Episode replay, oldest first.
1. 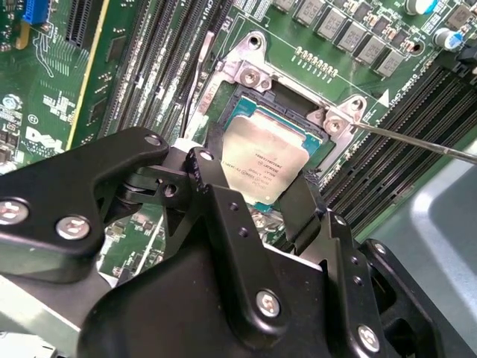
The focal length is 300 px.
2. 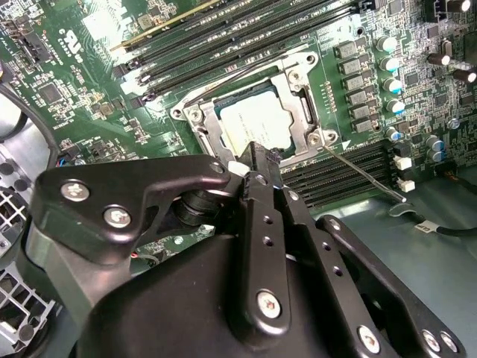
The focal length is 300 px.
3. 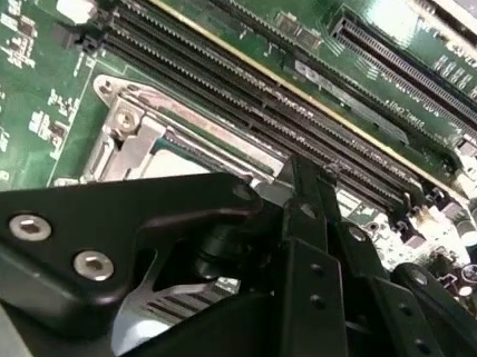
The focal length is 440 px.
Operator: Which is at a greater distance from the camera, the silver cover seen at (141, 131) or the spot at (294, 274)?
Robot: the silver cover seen at (141, 131)
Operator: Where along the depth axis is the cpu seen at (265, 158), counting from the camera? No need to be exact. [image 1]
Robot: 0.14 meters
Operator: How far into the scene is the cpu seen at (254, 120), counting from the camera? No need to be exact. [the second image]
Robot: 0.20 meters
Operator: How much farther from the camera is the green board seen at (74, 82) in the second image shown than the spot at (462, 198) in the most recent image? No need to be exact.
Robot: 0.04 meters
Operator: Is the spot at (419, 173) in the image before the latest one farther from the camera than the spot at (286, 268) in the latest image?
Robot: yes
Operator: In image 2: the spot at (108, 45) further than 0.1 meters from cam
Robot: yes
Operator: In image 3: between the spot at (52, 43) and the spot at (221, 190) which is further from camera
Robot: the spot at (52, 43)
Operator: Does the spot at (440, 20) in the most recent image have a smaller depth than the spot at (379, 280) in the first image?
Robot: yes
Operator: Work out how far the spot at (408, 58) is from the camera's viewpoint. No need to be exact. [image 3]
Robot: 0.14 meters
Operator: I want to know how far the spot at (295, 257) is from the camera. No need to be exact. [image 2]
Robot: 0.10 meters
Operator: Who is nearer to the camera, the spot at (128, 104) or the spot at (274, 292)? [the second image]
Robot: the spot at (274, 292)
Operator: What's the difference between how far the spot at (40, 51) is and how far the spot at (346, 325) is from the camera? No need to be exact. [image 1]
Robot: 0.07 meters
